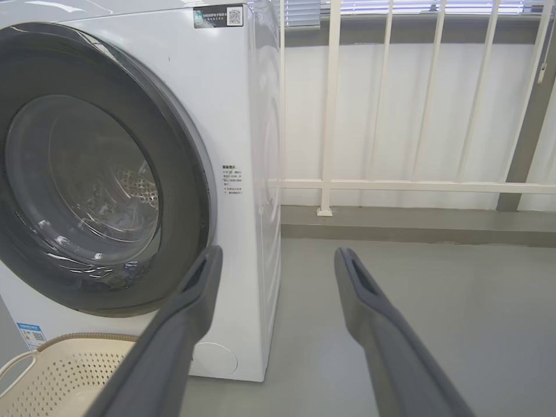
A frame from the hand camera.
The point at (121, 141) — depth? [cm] 42.2 centimeters.
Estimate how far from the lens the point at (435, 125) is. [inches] 43.8 inches.
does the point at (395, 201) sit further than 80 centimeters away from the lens Yes.
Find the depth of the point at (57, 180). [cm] 50.0 centimeters.
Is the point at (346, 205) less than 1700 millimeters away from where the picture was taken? Yes.
